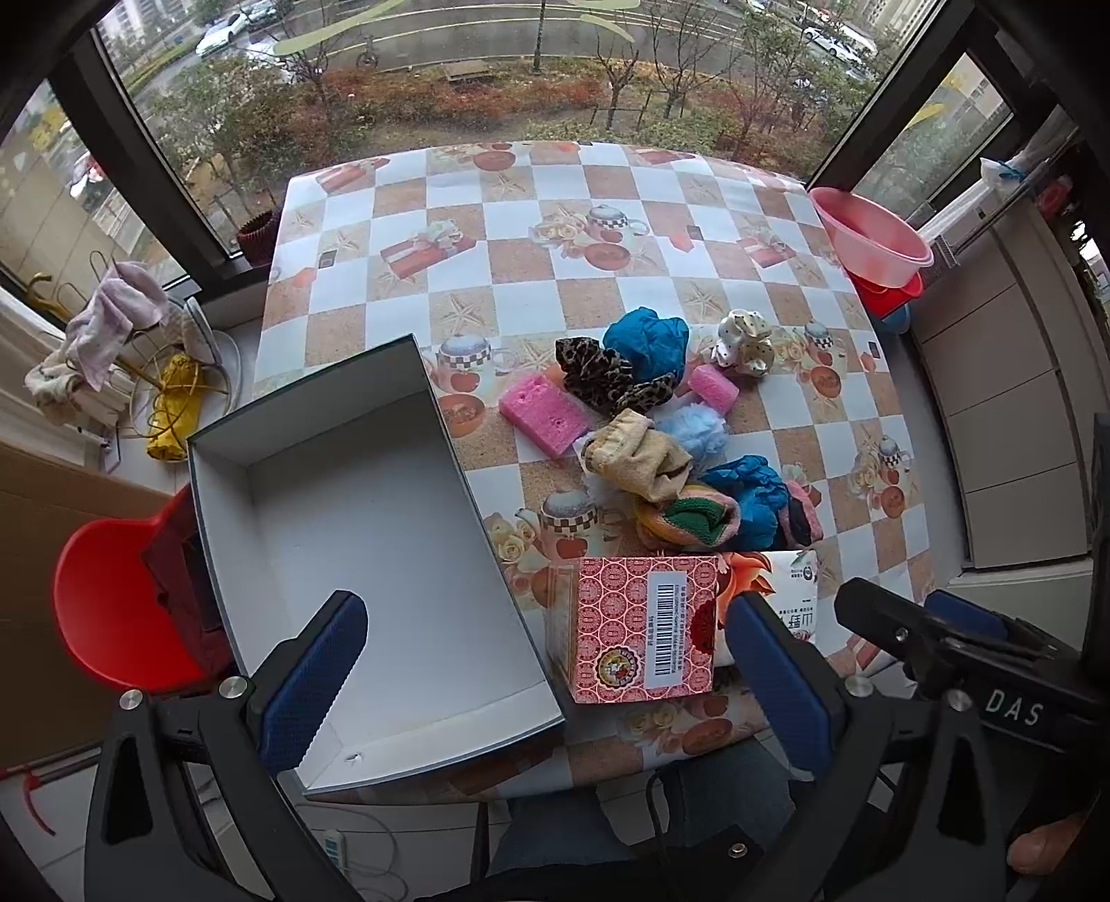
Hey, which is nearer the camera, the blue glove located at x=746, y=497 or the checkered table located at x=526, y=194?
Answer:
The blue glove sits closer.
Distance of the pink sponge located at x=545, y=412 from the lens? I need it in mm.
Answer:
I'd say 355 mm.
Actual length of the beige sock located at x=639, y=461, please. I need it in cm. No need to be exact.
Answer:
My estimate is 8 cm.
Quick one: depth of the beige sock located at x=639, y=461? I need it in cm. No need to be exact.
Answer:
It's 28 cm away.
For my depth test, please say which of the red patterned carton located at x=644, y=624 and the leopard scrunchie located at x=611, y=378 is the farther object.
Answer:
It would be the leopard scrunchie.
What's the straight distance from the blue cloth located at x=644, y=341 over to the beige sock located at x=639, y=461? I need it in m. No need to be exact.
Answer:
~0.13 m
